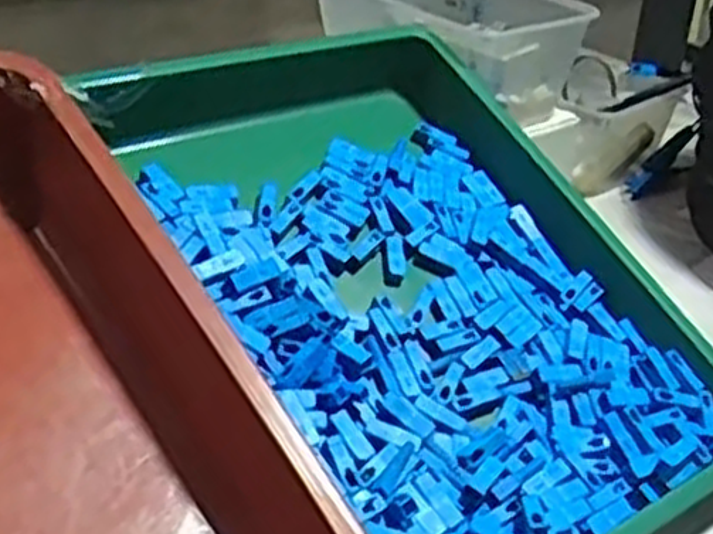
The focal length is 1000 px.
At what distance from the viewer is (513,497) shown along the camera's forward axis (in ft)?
1.369

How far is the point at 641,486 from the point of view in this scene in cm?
43.7

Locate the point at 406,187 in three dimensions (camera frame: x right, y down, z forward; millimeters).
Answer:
(27, -43, 541)

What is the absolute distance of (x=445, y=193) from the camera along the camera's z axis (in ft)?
1.796

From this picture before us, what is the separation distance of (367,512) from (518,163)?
0.233 metres

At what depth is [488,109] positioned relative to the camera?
558mm

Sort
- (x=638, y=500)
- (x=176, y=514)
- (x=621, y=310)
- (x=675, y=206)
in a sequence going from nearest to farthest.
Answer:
1. (x=176, y=514)
2. (x=638, y=500)
3. (x=621, y=310)
4. (x=675, y=206)

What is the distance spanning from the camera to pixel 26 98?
0.462m

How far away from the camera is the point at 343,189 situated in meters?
0.528

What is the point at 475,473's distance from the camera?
42.4 centimetres

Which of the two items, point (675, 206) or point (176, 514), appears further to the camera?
point (675, 206)

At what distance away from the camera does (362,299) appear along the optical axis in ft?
1.590

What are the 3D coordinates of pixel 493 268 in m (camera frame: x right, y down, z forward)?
(0.072, 0.001, 0.519)

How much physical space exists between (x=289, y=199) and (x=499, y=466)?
176 mm

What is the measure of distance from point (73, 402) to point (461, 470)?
6.30 inches

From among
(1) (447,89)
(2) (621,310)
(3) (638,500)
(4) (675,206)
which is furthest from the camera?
(4) (675,206)

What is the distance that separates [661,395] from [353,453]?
6.31 inches

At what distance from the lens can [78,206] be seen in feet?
1.472

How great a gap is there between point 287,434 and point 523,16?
40.1cm

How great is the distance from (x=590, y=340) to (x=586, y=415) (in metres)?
0.048

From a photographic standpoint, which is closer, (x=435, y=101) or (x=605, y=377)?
(x=605, y=377)

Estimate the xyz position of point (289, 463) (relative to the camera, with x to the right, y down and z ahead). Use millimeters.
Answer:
(-24, 72, 368)
